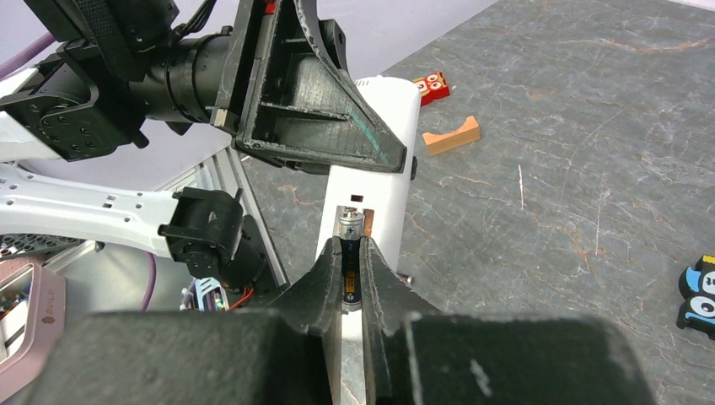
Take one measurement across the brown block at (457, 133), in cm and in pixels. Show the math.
Physical size ≈ 7.5 cm
Edges: (426, 145), (478, 126)
Size in pixels = √((478 − 426)² + (145 − 126)²) = 55 px
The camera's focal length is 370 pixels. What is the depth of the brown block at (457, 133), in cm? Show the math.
Depth = focal length × physical size / size in pixels = 370 × 7.5 / 55 = 50.5 cm
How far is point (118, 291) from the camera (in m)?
0.576
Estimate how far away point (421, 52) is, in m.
0.692
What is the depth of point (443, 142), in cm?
51.0
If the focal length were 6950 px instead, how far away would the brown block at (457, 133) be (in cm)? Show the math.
Depth = focal length × physical size / size in pixels = 6950 × 7.5 / 55 = 947.7 cm
